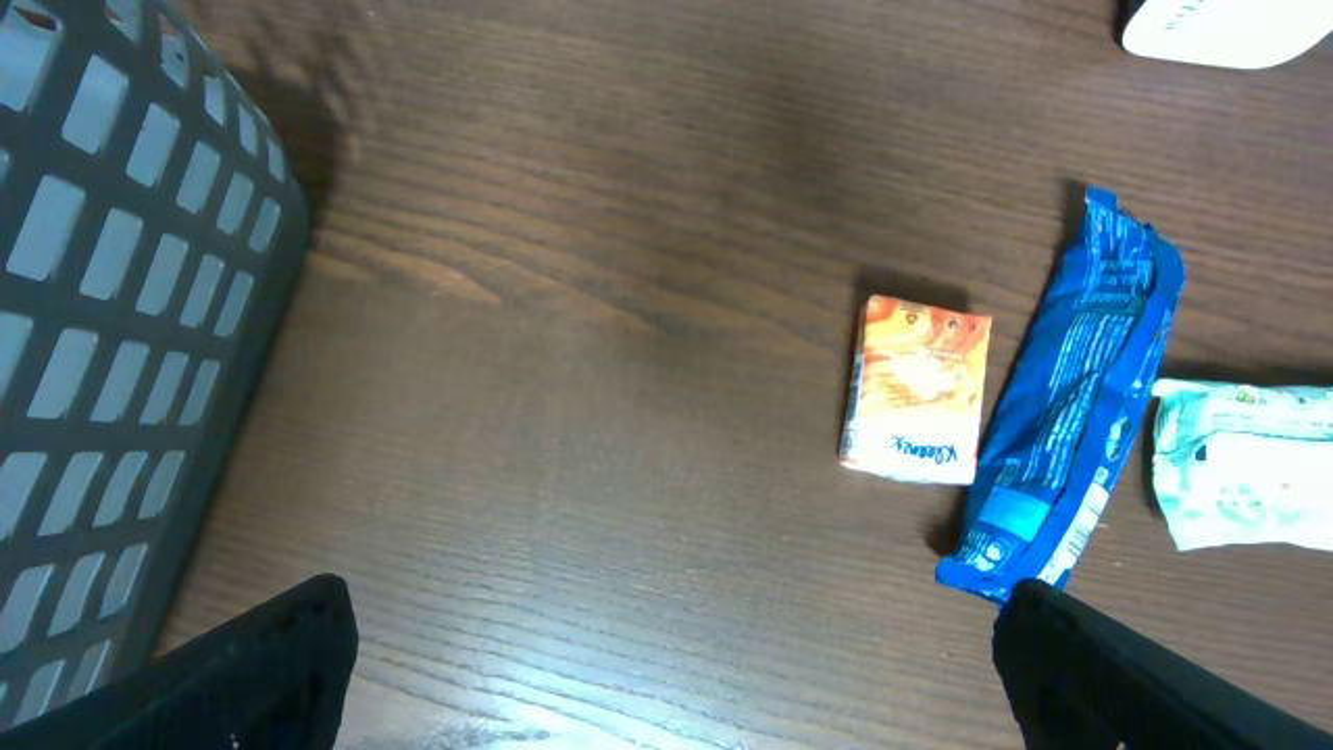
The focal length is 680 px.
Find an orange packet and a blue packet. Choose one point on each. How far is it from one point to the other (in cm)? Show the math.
Orange packet: pixel (919, 373), depth ≈ 28.6 cm
Blue packet: pixel (1067, 419), depth ≈ 28.4 cm
Difference in the image plane ≈ 6.5 cm
Depth difference = 28.6 − 28.4 = 0.2 cm
Distance = √(difference in the image plane² + depth difference²) = √(6.5² + 0.2²) = 6.5 cm
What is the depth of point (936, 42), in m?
0.344
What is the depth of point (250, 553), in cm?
30.8
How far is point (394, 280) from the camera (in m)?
0.327
